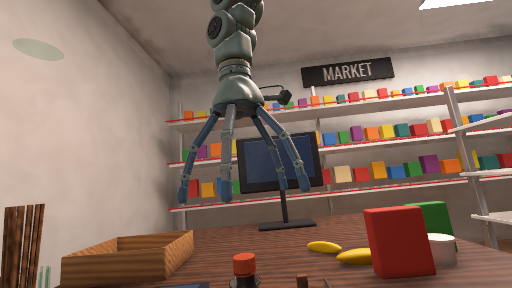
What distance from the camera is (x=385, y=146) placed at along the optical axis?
124.87 inches

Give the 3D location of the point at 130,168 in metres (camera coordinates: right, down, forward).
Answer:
(-1.526, 0.298, 2.634)

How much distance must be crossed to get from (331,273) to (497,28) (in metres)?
5.31

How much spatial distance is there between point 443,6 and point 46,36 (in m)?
4.50

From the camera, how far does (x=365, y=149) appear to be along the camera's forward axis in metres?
3.30

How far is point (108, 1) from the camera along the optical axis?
7.884ft

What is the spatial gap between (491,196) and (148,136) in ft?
17.56

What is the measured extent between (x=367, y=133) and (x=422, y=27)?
1975 mm

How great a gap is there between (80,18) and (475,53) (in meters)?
5.87

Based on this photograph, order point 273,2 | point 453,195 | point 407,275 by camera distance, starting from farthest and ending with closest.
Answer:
point 453,195
point 273,2
point 407,275

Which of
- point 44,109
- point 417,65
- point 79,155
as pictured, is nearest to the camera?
point 44,109

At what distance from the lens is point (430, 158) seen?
3032 mm

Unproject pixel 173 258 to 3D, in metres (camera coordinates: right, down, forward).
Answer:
(-0.373, 0.518, 0.979)

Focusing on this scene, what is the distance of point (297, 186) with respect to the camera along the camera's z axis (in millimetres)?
1782

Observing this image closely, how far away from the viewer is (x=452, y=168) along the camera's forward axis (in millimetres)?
2995

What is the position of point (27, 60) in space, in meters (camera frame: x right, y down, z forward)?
(-1.663, -0.608, 1.577)

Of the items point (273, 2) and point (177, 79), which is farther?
point (177, 79)

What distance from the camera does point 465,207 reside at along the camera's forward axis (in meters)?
3.40

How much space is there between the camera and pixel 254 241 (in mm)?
1366

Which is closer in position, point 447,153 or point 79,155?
point 79,155

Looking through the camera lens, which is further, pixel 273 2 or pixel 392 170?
pixel 392 170

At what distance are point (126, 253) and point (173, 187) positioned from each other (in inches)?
115.75

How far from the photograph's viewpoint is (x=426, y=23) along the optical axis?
332.6cm
